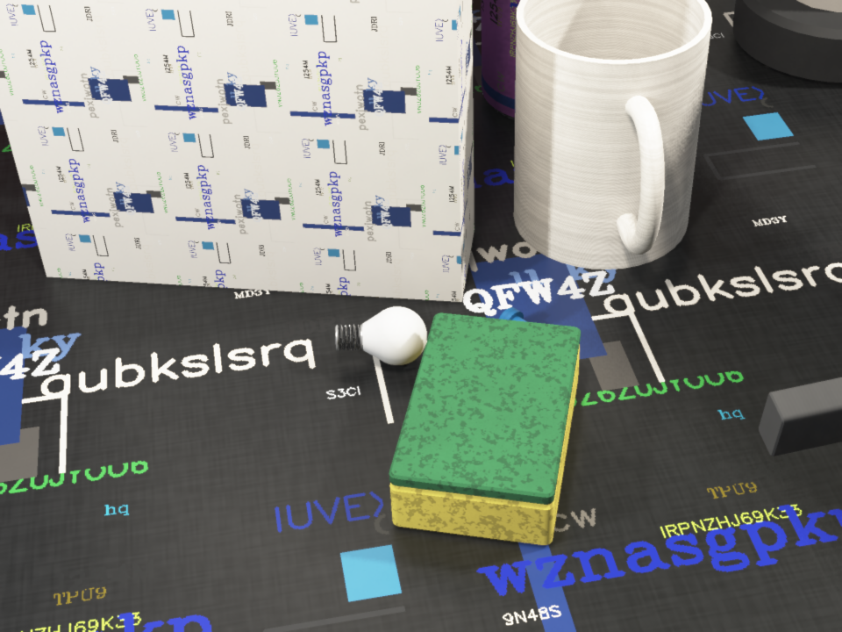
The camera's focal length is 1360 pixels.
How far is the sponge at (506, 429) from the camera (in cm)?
53.9
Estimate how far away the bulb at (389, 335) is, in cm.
59.8
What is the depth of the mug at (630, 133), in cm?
62.4
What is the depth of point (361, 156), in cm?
59.2
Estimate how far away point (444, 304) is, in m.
0.639
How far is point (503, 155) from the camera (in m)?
0.730
